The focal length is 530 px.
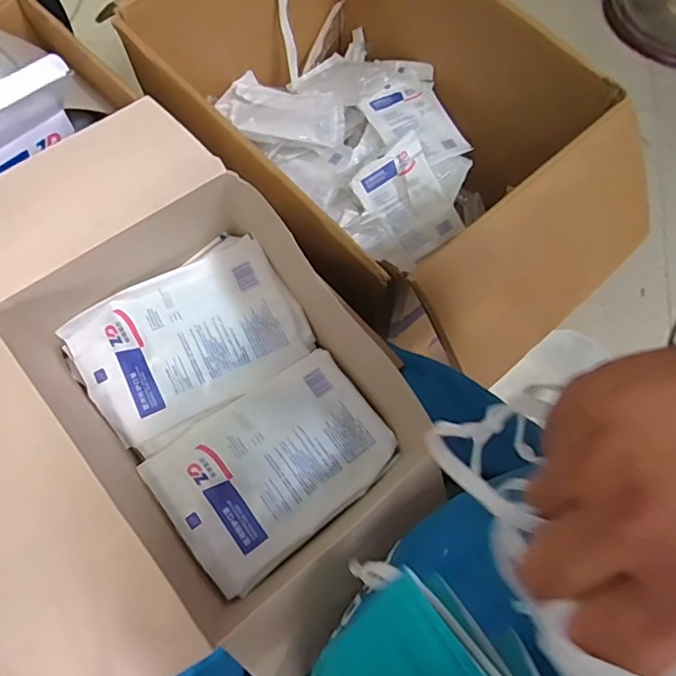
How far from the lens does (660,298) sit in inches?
48.11

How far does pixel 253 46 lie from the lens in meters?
0.96

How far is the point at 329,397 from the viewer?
18.80 inches

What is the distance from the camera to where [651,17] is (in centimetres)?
161.6

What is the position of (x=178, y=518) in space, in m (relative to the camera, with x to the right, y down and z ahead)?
(-0.130, 0.147, 0.431)

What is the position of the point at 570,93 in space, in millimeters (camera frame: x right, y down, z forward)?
(337, -354, 767)

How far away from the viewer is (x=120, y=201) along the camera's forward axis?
1.283 ft

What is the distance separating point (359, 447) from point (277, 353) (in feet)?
0.37

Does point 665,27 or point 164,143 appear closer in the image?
point 164,143

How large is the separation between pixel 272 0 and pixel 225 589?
0.92 metres

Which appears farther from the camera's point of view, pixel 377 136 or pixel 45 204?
pixel 377 136

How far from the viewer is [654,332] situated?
1173 millimetres

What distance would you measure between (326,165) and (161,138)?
1.939 ft

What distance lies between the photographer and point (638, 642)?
0.14 m

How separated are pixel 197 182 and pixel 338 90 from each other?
2.171 feet

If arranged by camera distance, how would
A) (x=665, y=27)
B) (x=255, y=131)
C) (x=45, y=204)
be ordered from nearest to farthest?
(x=45, y=204)
(x=255, y=131)
(x=665, y=27)

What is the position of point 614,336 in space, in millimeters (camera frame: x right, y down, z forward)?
(612, -3, 1163)

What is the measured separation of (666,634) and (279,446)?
34.5 centimetres

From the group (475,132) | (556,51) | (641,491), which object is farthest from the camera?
(475,132)

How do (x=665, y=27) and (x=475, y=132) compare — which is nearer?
(x=475, y=132)

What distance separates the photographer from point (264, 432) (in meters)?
0.46

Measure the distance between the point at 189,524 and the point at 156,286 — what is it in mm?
209

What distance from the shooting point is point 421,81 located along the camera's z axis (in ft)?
3.22
